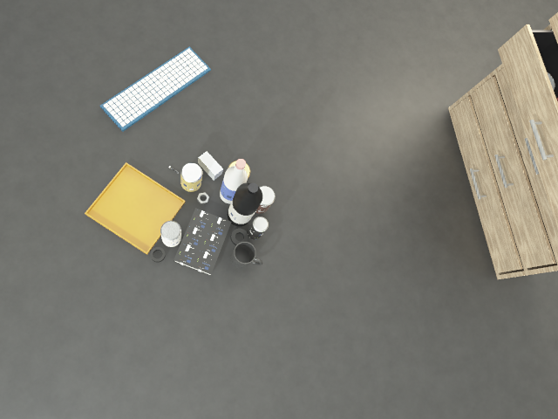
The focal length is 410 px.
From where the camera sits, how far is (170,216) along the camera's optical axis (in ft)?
4.726

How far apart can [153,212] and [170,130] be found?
0.327 metres

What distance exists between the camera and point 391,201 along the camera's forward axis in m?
1.662

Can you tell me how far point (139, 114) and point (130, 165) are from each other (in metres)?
0.205

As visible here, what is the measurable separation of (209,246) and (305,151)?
0.546 metres

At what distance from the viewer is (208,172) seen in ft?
4.904

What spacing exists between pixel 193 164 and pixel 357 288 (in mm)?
741

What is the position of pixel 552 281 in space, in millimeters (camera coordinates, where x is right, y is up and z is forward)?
(1097, -290, 1728)

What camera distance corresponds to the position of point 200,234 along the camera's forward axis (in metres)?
1.415

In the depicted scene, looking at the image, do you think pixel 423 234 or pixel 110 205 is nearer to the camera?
pixel 110 205

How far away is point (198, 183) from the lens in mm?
1425

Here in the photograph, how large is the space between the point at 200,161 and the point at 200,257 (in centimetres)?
35.1

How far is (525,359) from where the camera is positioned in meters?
1.606

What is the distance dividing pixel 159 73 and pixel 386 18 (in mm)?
1077

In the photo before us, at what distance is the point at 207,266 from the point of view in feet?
4.561

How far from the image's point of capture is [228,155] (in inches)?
61.32

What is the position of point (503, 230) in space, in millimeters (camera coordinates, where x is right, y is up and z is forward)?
(843, -81, 1606)

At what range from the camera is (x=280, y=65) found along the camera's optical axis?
1.721 meters

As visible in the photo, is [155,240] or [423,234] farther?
[423,234]

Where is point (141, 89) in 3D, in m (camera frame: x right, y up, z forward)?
(-0.525, 0.457, 1.535)

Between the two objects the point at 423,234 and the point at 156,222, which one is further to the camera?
the point at 423,234
